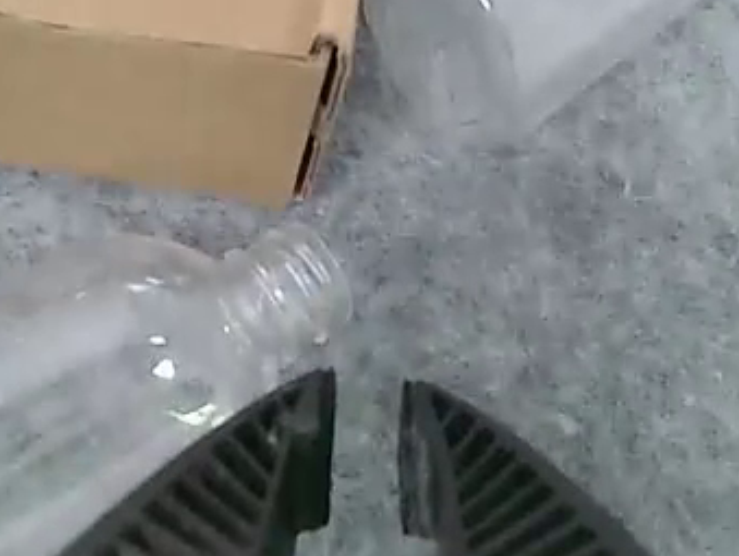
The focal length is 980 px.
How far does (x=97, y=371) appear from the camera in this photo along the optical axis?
16.7cm

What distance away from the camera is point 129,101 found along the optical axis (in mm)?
157

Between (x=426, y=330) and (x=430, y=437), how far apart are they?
2.36 inches

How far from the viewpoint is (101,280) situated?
0.566 feet

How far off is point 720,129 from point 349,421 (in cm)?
10.1

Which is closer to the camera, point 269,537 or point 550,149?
point 269,537

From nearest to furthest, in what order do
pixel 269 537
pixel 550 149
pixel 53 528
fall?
pixel 269 537 → pixel 53 528 → pixel 550 149

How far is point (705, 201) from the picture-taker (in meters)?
0.20

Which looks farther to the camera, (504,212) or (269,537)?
(504,212)

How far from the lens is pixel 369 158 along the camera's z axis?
18.7cm

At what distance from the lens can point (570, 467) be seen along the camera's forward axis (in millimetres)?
174

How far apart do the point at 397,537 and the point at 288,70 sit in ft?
0.26

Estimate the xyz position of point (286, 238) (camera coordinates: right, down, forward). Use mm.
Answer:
(-15, -7, 179)

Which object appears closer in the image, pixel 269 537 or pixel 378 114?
pixel 269 537

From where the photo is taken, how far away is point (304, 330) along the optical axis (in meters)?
0.17

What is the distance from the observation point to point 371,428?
0.17 meters

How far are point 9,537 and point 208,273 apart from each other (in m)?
0.05

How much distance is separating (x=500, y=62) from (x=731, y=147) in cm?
5.3

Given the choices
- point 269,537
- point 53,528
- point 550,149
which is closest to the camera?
point 269,537

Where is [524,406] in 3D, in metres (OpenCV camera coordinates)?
(0.028, 0.023, 0.176)

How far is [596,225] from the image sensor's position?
190mm

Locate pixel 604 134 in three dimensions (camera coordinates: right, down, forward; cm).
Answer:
(4.8, -2.9, 19.7)

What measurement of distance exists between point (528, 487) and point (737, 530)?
87mm
